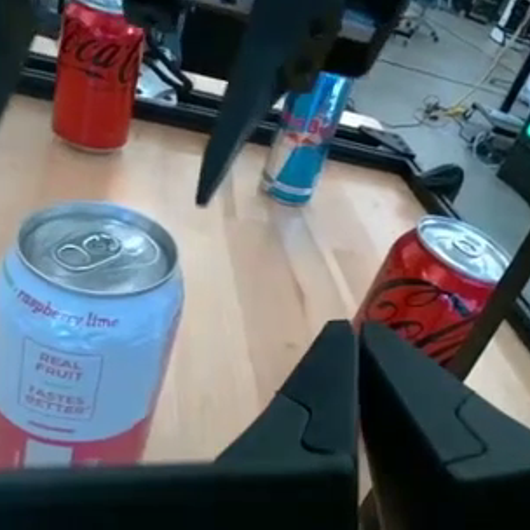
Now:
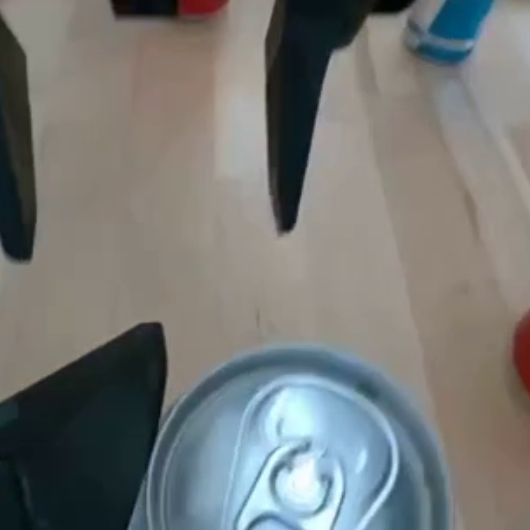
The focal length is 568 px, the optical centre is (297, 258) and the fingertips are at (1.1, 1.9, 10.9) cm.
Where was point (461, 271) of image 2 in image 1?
[290, 335]
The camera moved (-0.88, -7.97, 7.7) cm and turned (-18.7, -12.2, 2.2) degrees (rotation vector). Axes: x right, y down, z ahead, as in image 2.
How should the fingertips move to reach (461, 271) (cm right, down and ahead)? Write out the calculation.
Match in image 1: (290, 335)
Lens distortion: small
With the camera's turn undone = (290, 335) rotated by (18.7, 12.2, -2.2) degrees = (414, 145)
Parallax in y = 145 - 271 = -126 px
Pixels from centre = 145 - 258 = -113 px
Depth = (focal length * move down - pixels from centre * move ahead) / parallax = (568 * (-7.97) - (-113) * 7.7) / (-126) = (-4526.96 - (-870.1)) / (-126) = -3656.86 / (-126) = 29.0 cm
Right of the camera = (x - centre x) * depth / focal length = (461 - 297) * 29.0 / 568 = 8.4 cm
Down from the camera = (y - centre y) * depth / focal length = (271 - 258) * 29.0 / 568 = 0.7 cm
From the fingertips = (right, down, depth) - fingertips = (8.4, 0.7, 29.0) - (1.1, 1.9, 10.9) = (7.3, -1.2, 18.1) cm
Would closing now pinch that exact spot? no
